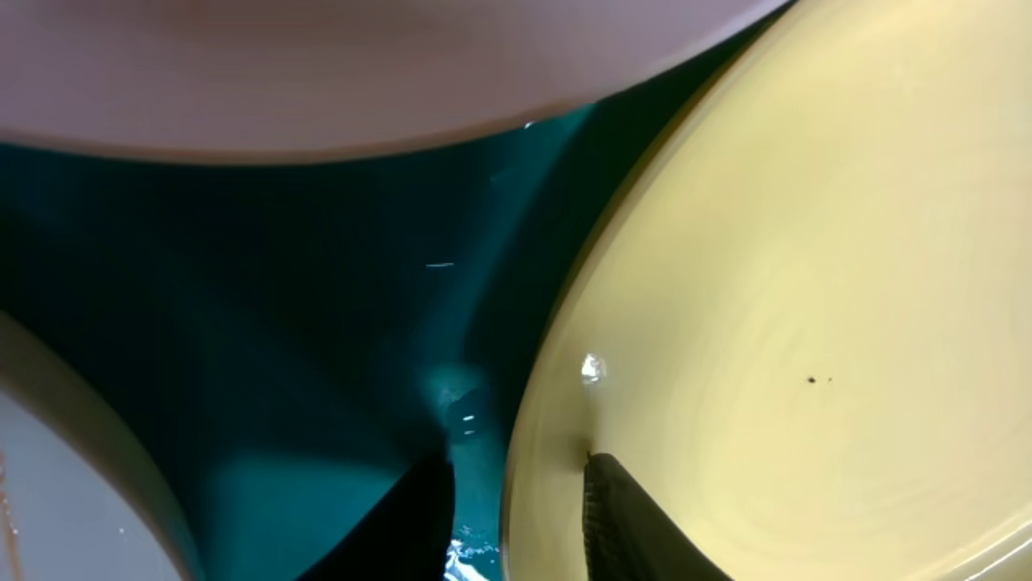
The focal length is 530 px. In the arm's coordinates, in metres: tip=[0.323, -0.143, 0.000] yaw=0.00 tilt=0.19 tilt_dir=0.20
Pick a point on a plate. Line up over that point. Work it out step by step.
Plate: at (807, 323)
Where the gripper would land: (514, 477)
Gap right in the image ≈ 0.053 m
Gap up in the image ≈ 0.027 m
Image right, in the arm's axes = (cos(yaw), sin(yaw)) = (cos(0.00), sin(0.00)) = (1.000, 0.000)
Image up, in the arm's axes = (-sin(yaw), cos(yaw)) = (0.000, 1.000)
Move = gap right × image right + gap up × image up = 0.053 × (1.000, 0.000) + 0.027 × (0.000, 1.000) = (0.053, 0.027) m
Target = tip + move = (0.323, -0.143) + (0.053, 0.027) = (0.376, -0.116) m
Distance to move = √(0.053² + 0.027²) = 0.059 m
Lined up before moving (within 0.02 m)? 0.059 ≥ 0.02, so no
